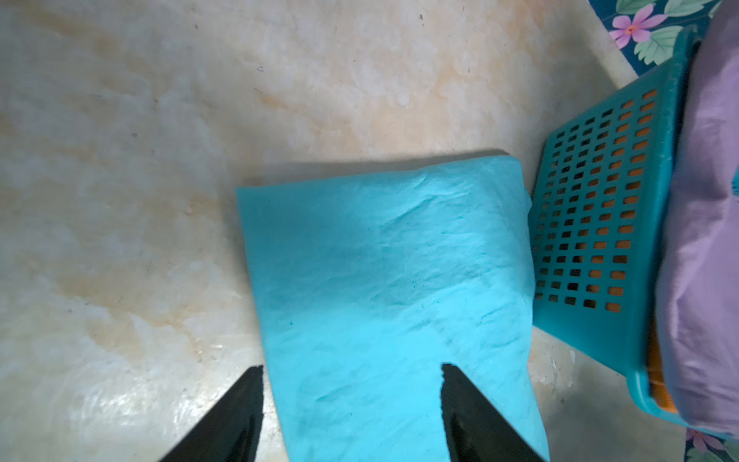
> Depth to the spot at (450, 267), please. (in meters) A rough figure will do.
0.19 m
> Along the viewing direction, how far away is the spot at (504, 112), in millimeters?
257 mm
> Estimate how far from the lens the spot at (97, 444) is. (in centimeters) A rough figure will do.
12 cm
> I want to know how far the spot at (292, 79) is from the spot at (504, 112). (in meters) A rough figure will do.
0.21 m
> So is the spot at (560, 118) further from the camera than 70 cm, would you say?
no
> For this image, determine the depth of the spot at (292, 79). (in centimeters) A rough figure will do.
17 cm
